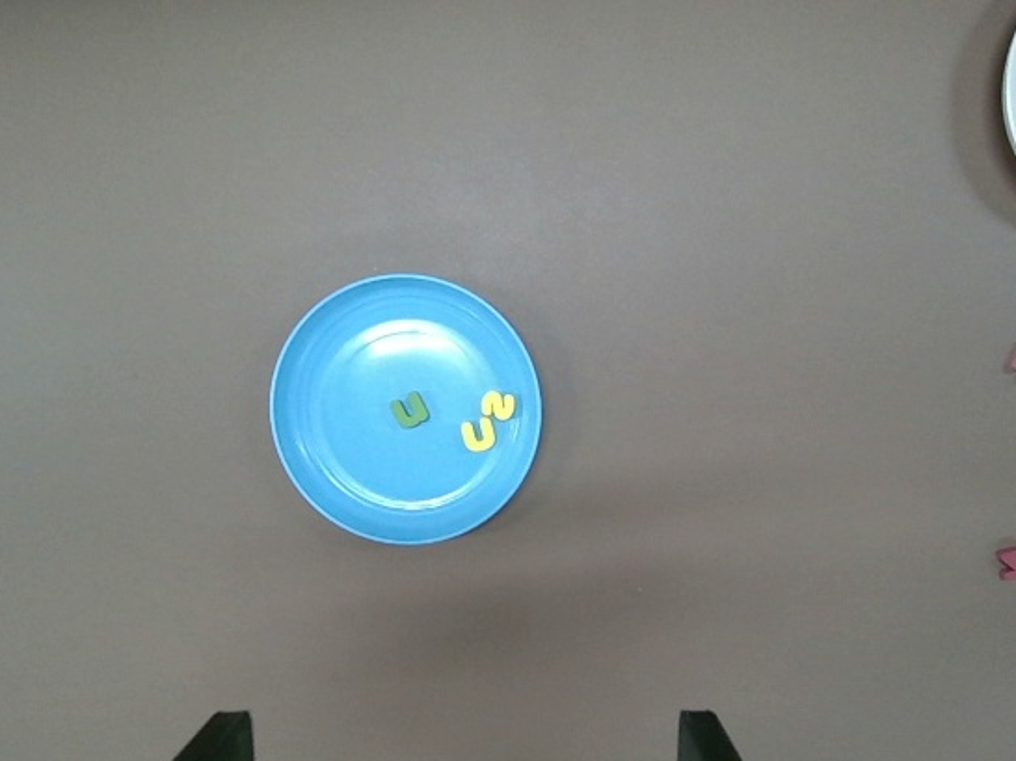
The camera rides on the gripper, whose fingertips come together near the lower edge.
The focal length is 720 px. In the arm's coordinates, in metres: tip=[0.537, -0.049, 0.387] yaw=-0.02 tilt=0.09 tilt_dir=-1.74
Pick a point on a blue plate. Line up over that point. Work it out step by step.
Blue plate: pixel (406, 391)
Spot straight below the gripper: (506, 449)
Gap right in the image ≈ -0.074 m
Gap up in the image ≈ 0.044 m
Image right, in the arm's axes = (cos(yaw), sin(yaw)) = (cos(-0.02), sin(-0.02)) = (1.000, -0.020)
Image up, in the arm's axes = (-sin(yaw), cos(yaw)) = (0.020, 1.000)
Move = gap right * image right + gap up * image up = -0.074 * (1.000, -0.020) + 0.044 * (0.020, 1.000) = (-0.073, 0.045) m
New position = tip + move = (0.537, -0.049) + (-0.073, 0.045) = (0.464, -0.004) m
Length of the move = sqrt((-0.073)^2 + 0.045^2) = 0.086 m
Lined up to begin with (within 0.02 m)? 0.086 >= 0.02, so no
